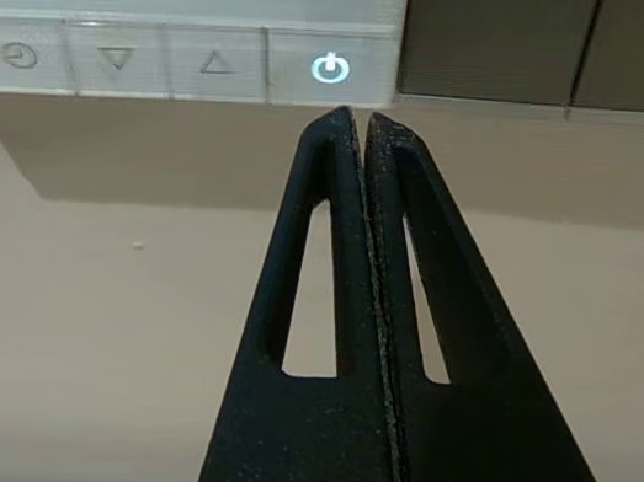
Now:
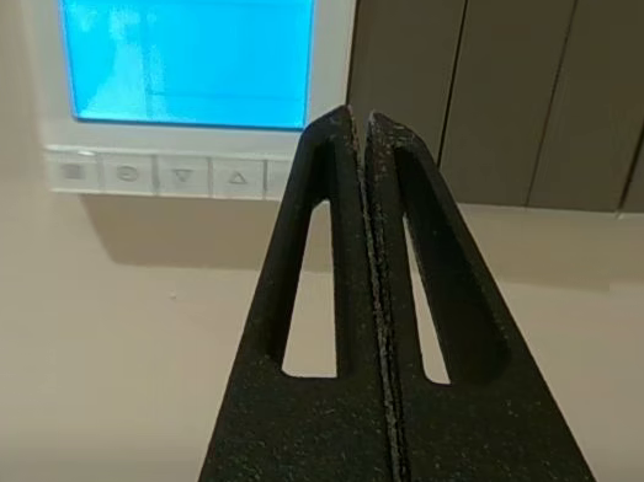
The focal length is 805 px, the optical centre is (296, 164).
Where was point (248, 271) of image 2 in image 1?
[249, 212]
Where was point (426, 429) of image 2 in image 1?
on the gripper
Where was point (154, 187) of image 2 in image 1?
[70, 80]
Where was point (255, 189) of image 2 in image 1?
[249, 84]
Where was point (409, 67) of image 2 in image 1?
out of view
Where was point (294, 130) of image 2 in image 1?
out of view
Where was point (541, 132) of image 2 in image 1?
out of view
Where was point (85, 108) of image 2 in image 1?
out of view
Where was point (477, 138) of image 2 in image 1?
out of view
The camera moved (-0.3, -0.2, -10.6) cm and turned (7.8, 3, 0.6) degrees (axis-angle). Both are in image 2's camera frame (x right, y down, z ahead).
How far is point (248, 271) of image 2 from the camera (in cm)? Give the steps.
Match in image 1: (249, 212)
Lens distortion: small
Without the rotation = (249, 212) rotated by (-7.8, -3, -0.6) degrees = (206, 325)
Disparity in y = 325 - 271 = 54 px
Pixels from centre = 325 - 164 = 161 px
Depth = (focal length × move down - pixels from centre × move ahead) / disparity = (805 × (-0.2) - 161 × (-10.6)) / 54 = (-161 - (-1706.6)) / 54 = 1545.6 / 54 = 28.6 cm
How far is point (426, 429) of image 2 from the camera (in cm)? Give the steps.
Match in image 1: it moves with the camera, so can't triangulate
Estimated depth ≈ 7.8 cm
